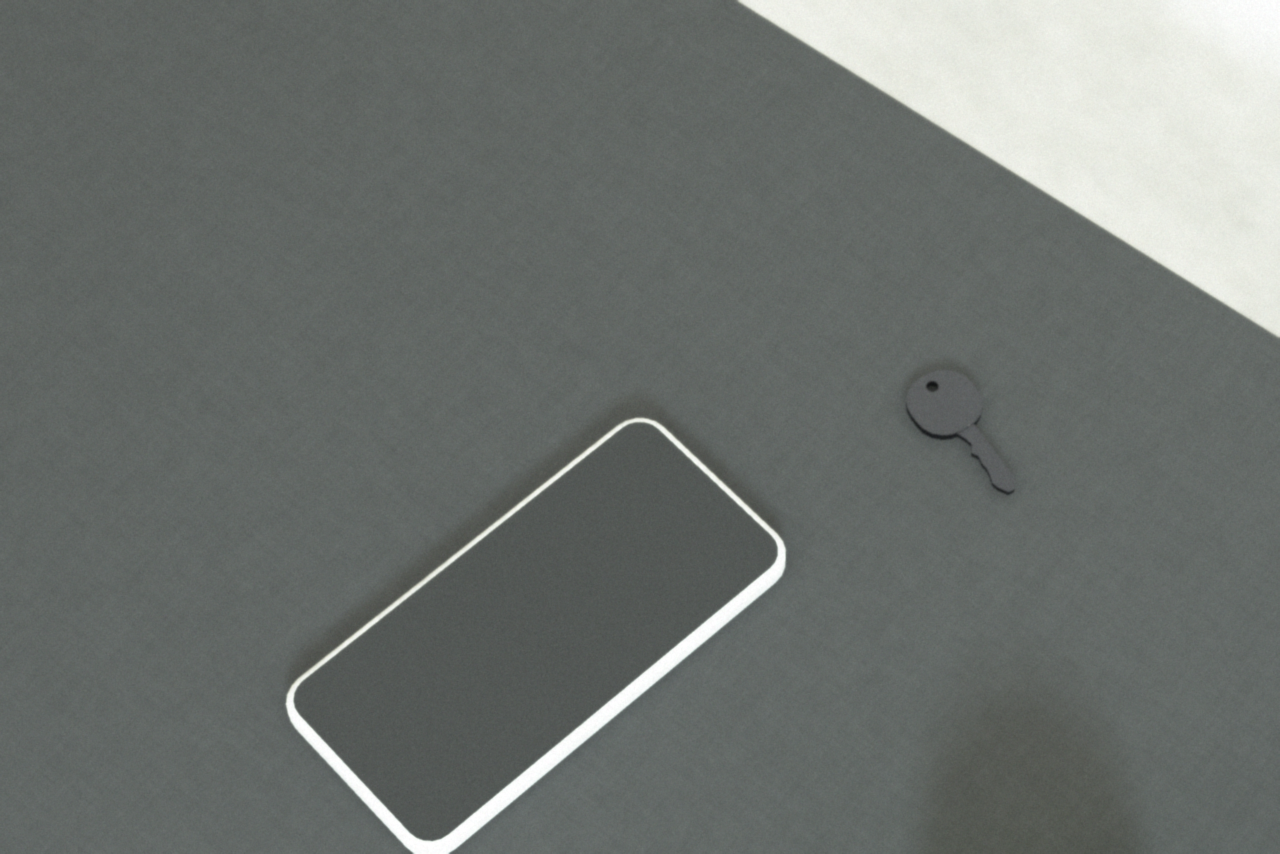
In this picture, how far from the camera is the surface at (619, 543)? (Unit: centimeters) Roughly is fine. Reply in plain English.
Close to 95cm.
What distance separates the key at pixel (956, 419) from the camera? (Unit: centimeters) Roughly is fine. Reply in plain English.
Its depth is about 97cm.
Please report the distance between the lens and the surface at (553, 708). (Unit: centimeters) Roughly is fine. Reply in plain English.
Estimated at 92cm.
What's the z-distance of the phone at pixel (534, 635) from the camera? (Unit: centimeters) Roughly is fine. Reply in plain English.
It's roughly 93cm from the lens.
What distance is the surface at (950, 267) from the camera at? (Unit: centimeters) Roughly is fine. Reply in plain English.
Close to 100cm.
